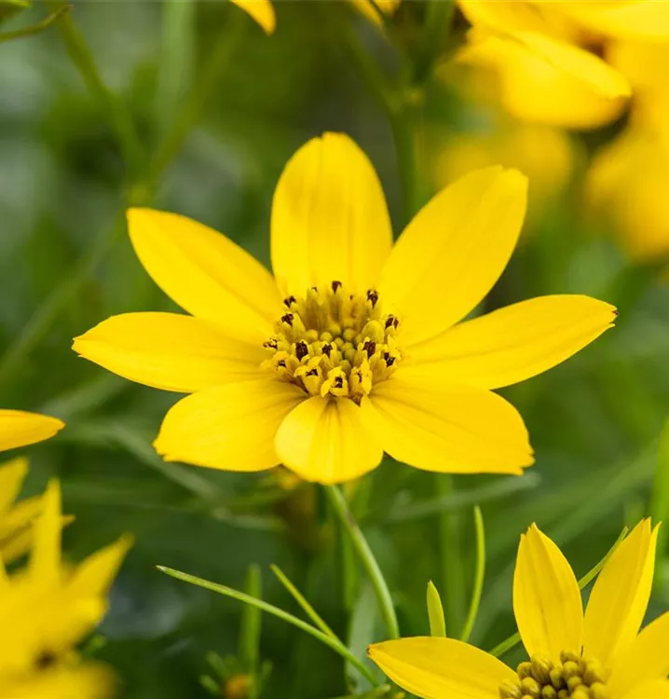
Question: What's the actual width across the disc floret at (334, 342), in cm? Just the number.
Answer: 1.1

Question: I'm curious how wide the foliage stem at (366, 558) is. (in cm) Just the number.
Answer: 0.1

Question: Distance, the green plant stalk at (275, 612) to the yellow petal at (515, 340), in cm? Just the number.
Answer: 3.0

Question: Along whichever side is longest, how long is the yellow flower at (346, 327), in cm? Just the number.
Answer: 4.6

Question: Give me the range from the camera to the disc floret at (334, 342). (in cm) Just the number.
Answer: 14.3

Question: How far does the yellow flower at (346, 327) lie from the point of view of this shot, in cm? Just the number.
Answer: 14.4

